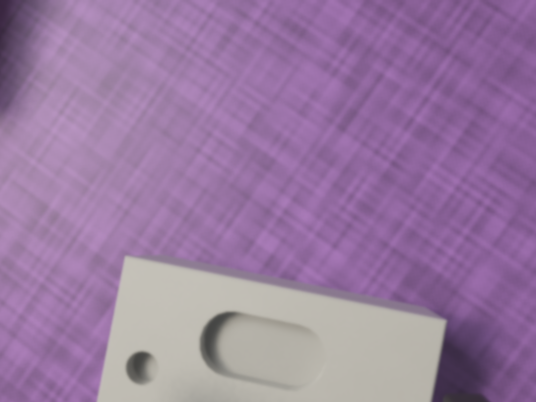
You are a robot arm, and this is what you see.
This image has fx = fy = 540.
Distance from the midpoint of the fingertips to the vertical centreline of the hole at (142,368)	29 mm
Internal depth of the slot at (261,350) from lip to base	6 mm
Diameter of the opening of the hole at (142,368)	10 mm
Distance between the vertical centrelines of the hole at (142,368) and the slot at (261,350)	35 mm
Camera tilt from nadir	8°
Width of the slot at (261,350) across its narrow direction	19 mm
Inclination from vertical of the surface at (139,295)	90°
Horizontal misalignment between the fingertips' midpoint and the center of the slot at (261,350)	10 mm
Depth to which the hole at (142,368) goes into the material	6 mm
